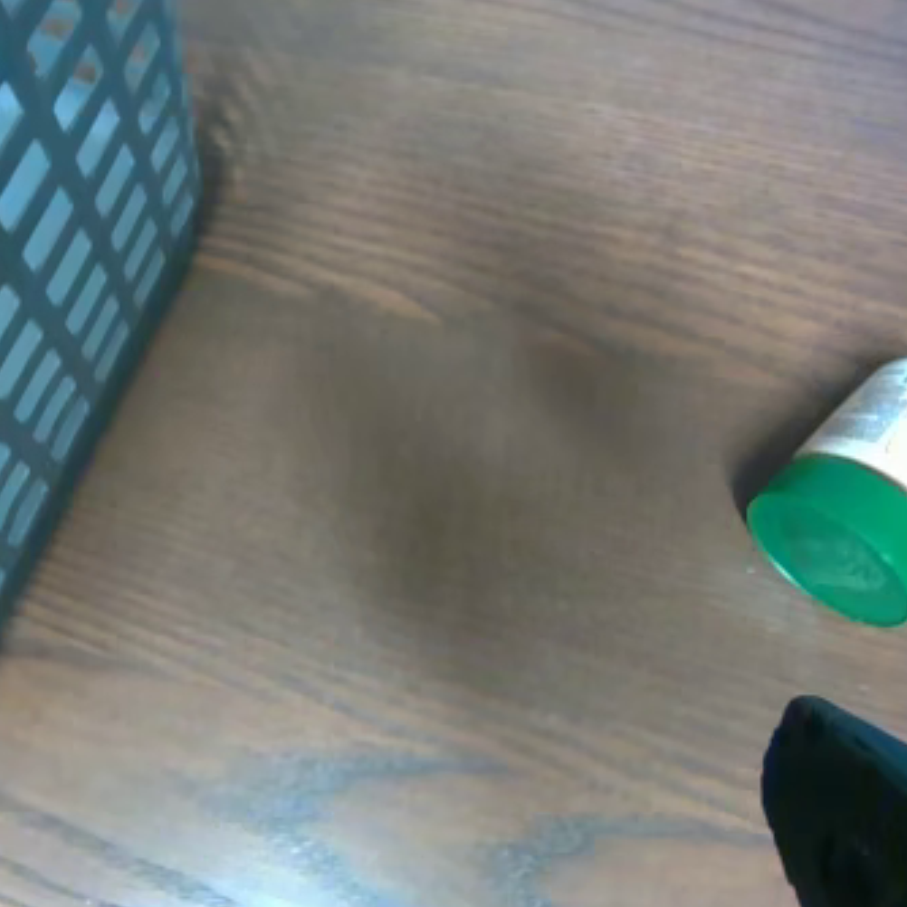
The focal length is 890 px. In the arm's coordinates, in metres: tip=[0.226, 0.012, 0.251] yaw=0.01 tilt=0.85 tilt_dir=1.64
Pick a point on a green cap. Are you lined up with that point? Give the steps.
Green cap: pixel (843, 530)
Where the gripper would land if lowered vertically: (375, 780)
Error right in the picture ≈ 0.162 m
Error up in the picture ≈ 0.080 m
Picture right, in the arm's axes = (cos(yaw), sin(yaw)) = (cos(0.01), sin(0.01)) = (1.000, 0.010)
Picture up, in the arm's axes = (-sin(yaw), cos(yaw)) = (-0.010, 1.000)
Move = error right * picture right + error up * picture up = 0.162 * (1.000, 0.010) + 0.080 * (-0.010, 1.000) = (0.161, 0.082) m
New position = tip + move = (0.226, 0.012) + (0.161, 0.082) = (0.387, 0.094) m
Length of the move = sqrt(0.161^2 + 0.082^2) = 0.181 m
Lined up (within 0.02 m)? 0.181 >= 0.02, so no
